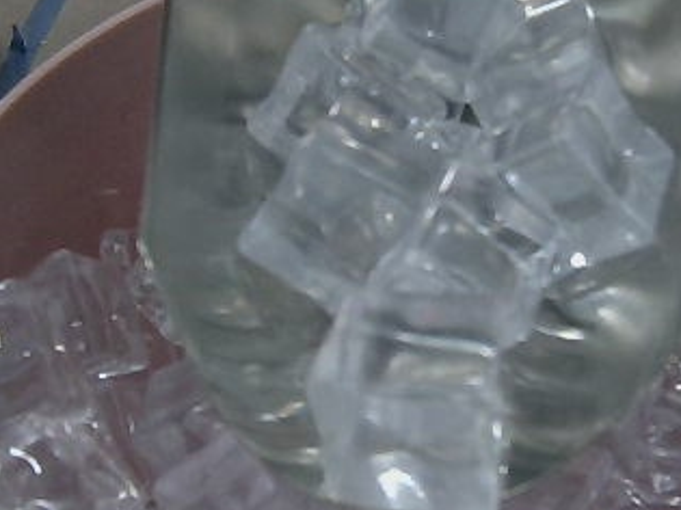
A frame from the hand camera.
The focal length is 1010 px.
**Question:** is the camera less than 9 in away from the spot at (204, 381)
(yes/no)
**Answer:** Yes

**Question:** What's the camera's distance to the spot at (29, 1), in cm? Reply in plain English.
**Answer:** The camera sees the spot at (29, 1) at a depth of 38 cm.

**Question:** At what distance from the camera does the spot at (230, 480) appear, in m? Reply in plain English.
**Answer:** The spot at (230, 480) appears at a camera distance of 0.18 m.

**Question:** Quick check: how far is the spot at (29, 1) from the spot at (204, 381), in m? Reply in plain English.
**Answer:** distance from the spot at (29, 1) to the spot at (204, 381) is roughly 0.25 m

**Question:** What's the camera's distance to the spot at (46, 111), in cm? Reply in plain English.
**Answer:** The distance between the lens and the spot at (46, 111) is 21 cm.

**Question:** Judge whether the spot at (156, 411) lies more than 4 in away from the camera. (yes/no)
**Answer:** Yes

